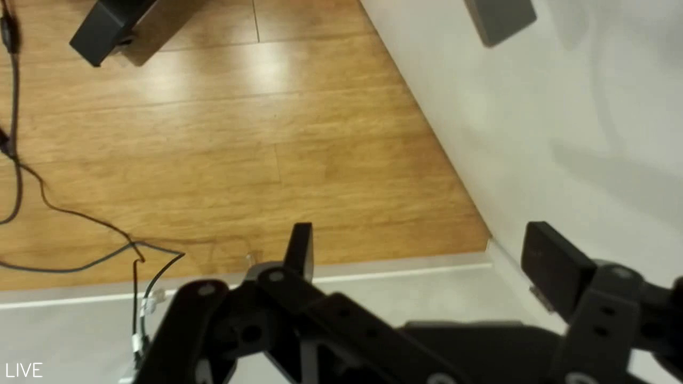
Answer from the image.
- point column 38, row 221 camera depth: 1.20 metres
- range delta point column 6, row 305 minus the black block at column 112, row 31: 0.31 metres
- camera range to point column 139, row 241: 1.23 metres
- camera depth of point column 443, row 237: 1.23 metres
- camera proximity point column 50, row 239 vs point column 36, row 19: point column 36, row 19
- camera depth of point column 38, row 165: 1.15 metres
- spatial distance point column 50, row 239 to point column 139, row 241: 0.28 metres
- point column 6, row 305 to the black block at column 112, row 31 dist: 0.94 metres
